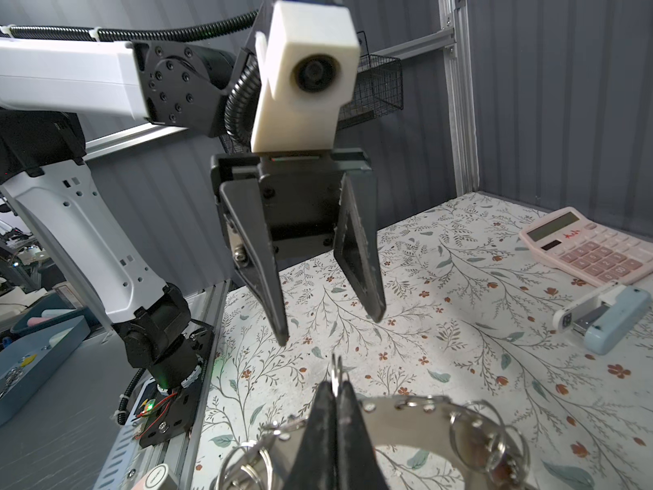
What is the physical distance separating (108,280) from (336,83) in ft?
1.291

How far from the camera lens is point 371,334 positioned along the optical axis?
42.6cm

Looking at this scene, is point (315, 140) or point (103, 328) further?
point (103, 328)

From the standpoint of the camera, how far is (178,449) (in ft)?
1.192

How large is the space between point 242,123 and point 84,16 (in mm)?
629

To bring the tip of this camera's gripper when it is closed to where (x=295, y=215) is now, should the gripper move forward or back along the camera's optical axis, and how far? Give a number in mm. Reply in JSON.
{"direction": "forward", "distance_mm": 89}

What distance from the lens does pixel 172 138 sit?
624 mm

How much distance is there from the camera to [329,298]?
0.541m

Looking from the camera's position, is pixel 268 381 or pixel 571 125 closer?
pixel 268 381

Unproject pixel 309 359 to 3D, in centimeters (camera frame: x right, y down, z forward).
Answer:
(-2.5, 16.3, 42.3)

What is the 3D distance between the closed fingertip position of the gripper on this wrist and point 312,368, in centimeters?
33.3

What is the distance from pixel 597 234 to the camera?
416 mm

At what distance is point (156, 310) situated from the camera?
0.402 metres

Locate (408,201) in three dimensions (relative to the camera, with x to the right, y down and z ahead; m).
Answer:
(0.242, -0.121, 0.800)

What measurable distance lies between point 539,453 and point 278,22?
0.355 metres

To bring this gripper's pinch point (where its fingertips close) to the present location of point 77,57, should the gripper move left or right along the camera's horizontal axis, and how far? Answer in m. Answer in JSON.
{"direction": "left", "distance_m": 0.218}

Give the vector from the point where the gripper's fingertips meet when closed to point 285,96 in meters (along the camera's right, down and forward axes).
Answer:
(-0.020, -0.106, 0.019)

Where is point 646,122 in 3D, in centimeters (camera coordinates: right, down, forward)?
(48.2, -17.3, 39.1)

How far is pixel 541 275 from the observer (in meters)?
0.415

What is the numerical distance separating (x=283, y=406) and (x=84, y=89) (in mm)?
386

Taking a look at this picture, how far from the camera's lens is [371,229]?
0.152 m

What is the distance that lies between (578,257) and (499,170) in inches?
14.65

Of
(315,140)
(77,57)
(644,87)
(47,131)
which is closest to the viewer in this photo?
(315,140)

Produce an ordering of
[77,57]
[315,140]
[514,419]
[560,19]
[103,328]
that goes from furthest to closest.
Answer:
[103,328], [560,19], [514,419], [77,57], [315,140]

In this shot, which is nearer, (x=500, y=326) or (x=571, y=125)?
(x=500, y=326)

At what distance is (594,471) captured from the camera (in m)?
0.221

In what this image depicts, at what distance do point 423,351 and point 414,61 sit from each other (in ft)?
2.139
